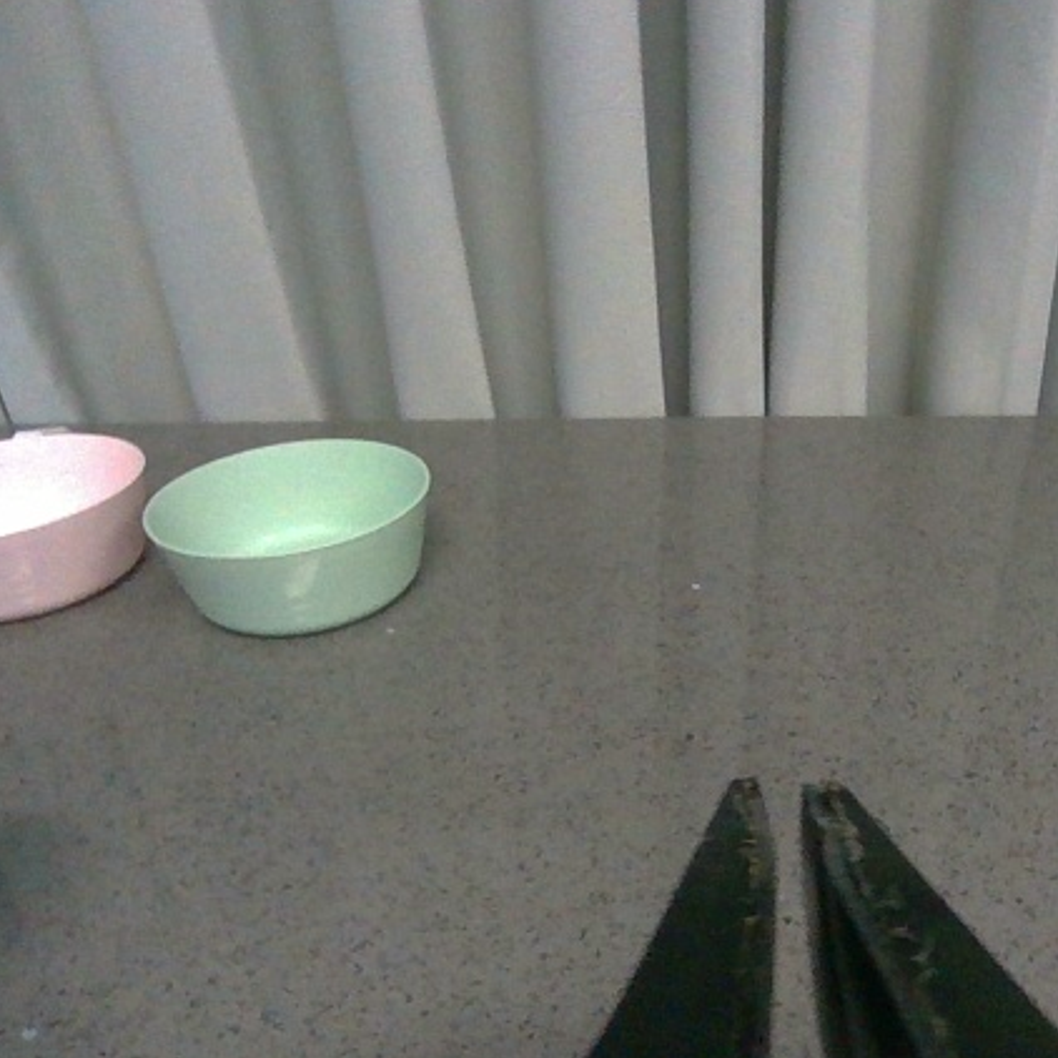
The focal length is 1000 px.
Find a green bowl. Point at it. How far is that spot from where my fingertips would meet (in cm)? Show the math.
Where the fingertips would meet: pixel (746, 802), depth: about 10.0 cm
Green bowl: pixel (256, 567), depth: about 37.7 cm
Ahead = object depth - fingertip depth = 37.7 - 10.0 = 27.7 cm
Right of the fingertips: about -16.3 cm
Down from the fingertips: about -2.7 cm
Distance = sqrt(ahead^2 + right^2 + down^2) = sqrt(27.7^2 + (-16.3)^2 + (-2.7)^2) = 32.3 cm
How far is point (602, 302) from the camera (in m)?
0.576
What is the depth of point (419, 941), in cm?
27.5
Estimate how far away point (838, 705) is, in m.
0.365
